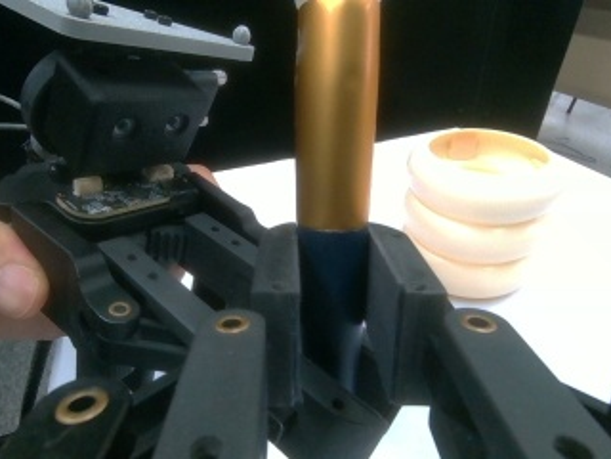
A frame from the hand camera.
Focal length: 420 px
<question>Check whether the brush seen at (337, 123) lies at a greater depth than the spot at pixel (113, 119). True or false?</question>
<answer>false</answer>
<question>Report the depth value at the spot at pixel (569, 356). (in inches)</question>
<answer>10.6 inches</answer>
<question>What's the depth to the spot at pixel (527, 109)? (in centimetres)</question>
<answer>123.9 centimetres</answer>
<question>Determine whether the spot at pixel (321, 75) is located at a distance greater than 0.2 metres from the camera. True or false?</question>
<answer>false</answer>
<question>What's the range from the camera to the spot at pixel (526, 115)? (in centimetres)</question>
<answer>124.9 centimetres</answer>
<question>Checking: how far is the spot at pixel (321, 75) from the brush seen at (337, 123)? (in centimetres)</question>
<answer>1.1 centimetres</answer>
